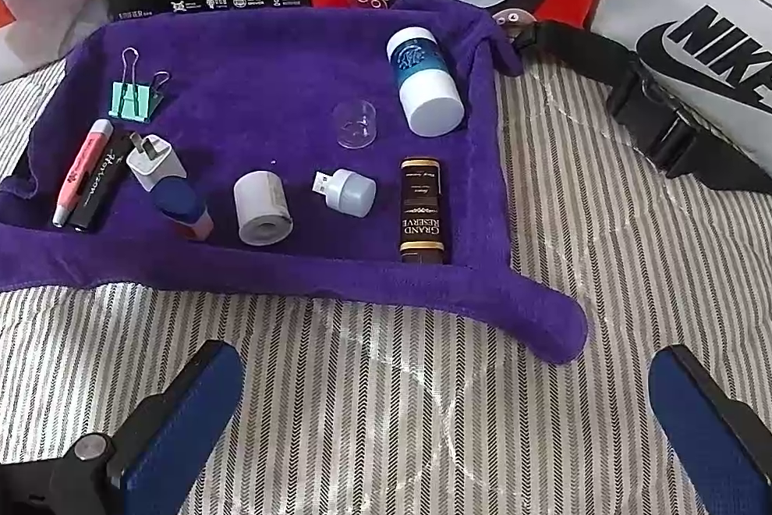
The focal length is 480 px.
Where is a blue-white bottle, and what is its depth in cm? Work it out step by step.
Pixel: (425, 80)
Edges: (398, 89), (451, 74)
Size in the image = √((451 - 398)² + (89 - 74)²) = 55 px
Actual size ≈ 3.4 cm
Depth = focal length · actual size / size in the image = 480 · 3.4 / 55 = 29.7 cm
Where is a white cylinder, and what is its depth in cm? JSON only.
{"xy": [261, 207], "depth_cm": 23.8}
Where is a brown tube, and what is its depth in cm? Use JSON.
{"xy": [423, 211], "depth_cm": 26.5}
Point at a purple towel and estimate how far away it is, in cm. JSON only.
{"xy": [312, 260], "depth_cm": 22.0}
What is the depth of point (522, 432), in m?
0.216
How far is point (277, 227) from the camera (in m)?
0.248
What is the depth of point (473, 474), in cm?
20.3
